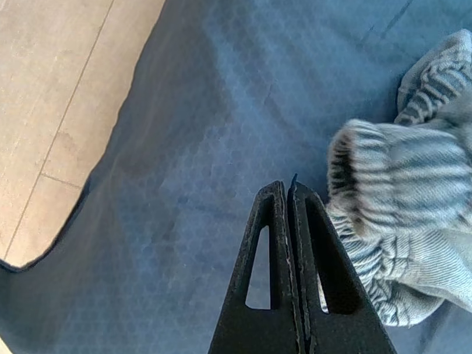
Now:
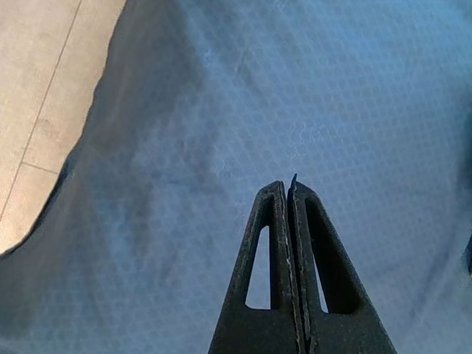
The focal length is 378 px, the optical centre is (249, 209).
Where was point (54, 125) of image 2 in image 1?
[73, 138]
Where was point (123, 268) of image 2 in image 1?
[148, 289]
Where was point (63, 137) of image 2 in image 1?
[82, 150]
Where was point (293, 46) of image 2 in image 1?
[317, 81]
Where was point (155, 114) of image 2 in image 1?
[184, 142]
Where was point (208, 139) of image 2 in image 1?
[234, 168]
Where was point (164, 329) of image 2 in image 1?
[184, 350]
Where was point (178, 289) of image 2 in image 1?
[199, 311]
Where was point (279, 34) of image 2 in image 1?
[305, 69]
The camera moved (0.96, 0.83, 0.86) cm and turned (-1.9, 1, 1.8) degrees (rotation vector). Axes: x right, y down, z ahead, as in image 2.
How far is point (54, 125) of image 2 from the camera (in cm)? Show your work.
In image 1: (73, 138)
Lens distortion: small
With the camera's turn undone = (73, 138) rotated by (1.9, -1, -1.8) degrees = (61, 130)
Disparity in x = 61 - 54 = 7 px, too small to triangulate
Depth by eye: about 64.7 cm
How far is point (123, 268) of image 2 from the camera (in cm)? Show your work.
In image 1: (148, 289)
Lens distortion: small
With the camera's turn undone = (148, 289) rotated by (1.9, -1, -1.8) degrees = (144, 280)
Disparity in x = 144 - 123 = 21 px
Pixels from centre = 144 - 249 = -105 px
Depth = (focal length * move right - pixels from centre * move ahead) / disparity = (378 * 0.96 - (-105) * 0.86) / 21 = (362.88 - (-90.3)) / 21 = 453.18 / 21 = 21.6 cm
